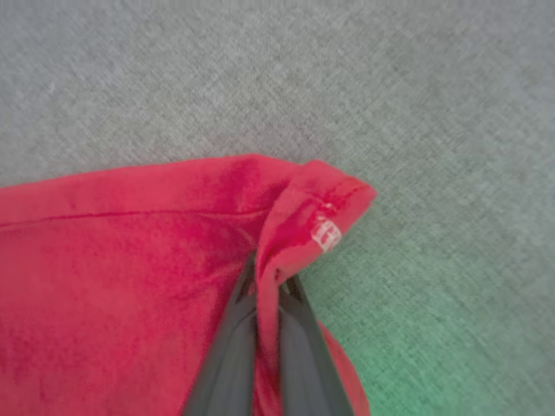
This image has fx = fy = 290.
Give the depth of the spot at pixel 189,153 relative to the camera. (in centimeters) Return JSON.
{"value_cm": 9.1}
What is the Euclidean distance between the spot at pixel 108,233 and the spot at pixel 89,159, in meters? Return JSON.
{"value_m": 0.027}
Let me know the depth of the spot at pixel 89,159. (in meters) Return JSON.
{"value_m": 0.091}
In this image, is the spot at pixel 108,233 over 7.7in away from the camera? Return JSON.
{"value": false}
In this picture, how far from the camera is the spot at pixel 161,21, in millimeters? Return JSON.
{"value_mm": 93}
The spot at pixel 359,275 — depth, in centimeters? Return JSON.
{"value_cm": 9.0}
